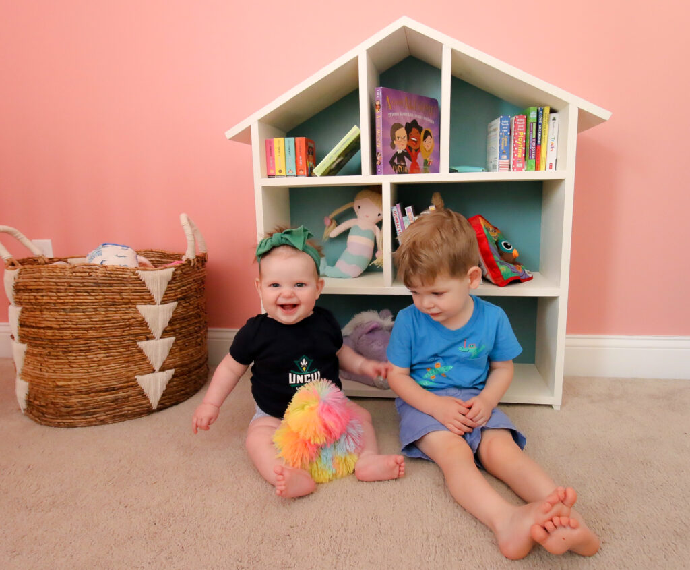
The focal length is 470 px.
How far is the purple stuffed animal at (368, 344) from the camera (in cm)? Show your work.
Edge pixels: (370, 310), (365, 385)
Real span ≈ 21.8 cm
Span in the image = √((370 − 365)² + (385 − 310)²) = 75 px
Depth = focal length × real span ÷ span in the image = 470 × 21.8 ÷ 75 = 136.6 cm
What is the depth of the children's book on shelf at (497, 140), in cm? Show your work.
Edge pixels: (499, 116), (498, 171)
Real span ≈ 14.4 cm
Span in the image = √((499 − 498)² + (171 − 116)²) = 55 px
Depth = focal length × real span ÷ span in the image = 470 × 14.4 ÷ 55 = 123.1 cm
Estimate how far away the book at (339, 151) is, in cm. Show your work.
Edge pixels: (360, 129), (316, 176)
Real span ≈ 17.0 cm
Span in the image = √((360 − 316)² + (176 − 129)²) = 64 px
Depth = focal length × real span ÷ span in the image = 470 × 17.0 ÷ 64 = 124.8 cm
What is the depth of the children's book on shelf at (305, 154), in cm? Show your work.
Edge pixels: (304, 137), (306, 176)
Real span ≈ 10.6 cm
Span in the image = √((306 − 304)² + (176 − 137)²) = 39 px
Depth = focal length × real span ÷ span in the image = 470 × 10.6 ÷ 39 = 127.7 cm
